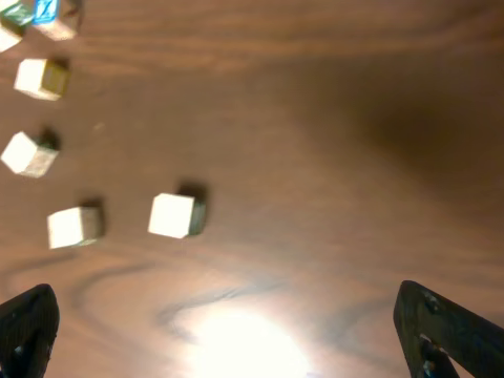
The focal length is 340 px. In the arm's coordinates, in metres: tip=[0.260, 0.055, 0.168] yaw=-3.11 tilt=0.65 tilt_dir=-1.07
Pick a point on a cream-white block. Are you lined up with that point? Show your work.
Cream-white block: pixel (27, 158)
Where the gripper would land if it went straight down: (295, 263)
Offset right in the image ≈ -0.248 m
Offset up in the image ≈ 0.094 m
Image right, in the arm's axes = (cos(yaw), sin(yaw)) = (cos(-3.11), sin(-3.11)) = (-1.000, -0.032)
Image up, in the arm's axes = (-sin(yaw), cos(yaw)) = (0.032, -1.000)
Move = offset right * image right + offset up * image up = -0.248 * (-1.000, -0.032) + 0.094 * (0.032, -1.000) = (0.251, -0.086) m
Goal = tip + move = (0.260, 0.055) + (0.251, -0.086) = (0.511, -0.031) m
Distance to move = sqrt(0.251^2 + (-0.086)^2) = 0.265 m
Lined up (within 0.02 m)? 0.265 >= 0.02, so no
